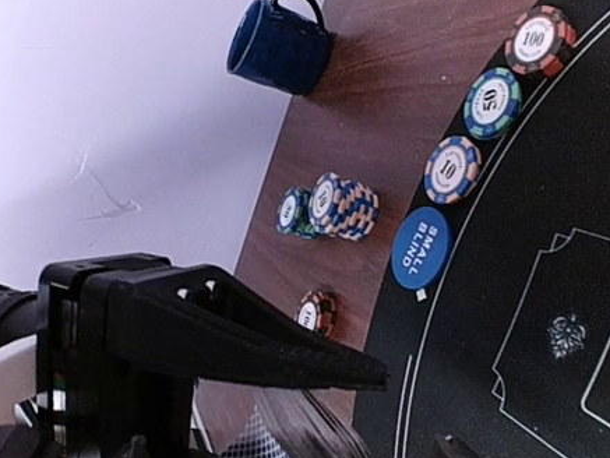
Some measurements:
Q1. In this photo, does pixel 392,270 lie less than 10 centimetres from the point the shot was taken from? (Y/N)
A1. N

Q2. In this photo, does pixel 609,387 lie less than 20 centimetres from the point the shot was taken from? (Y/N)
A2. Y

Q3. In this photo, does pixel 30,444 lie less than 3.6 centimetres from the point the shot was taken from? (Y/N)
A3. N

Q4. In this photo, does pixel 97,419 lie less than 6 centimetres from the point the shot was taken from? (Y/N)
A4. N

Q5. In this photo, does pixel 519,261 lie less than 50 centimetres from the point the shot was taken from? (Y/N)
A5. Y

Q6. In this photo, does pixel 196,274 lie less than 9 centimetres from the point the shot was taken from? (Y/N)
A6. N

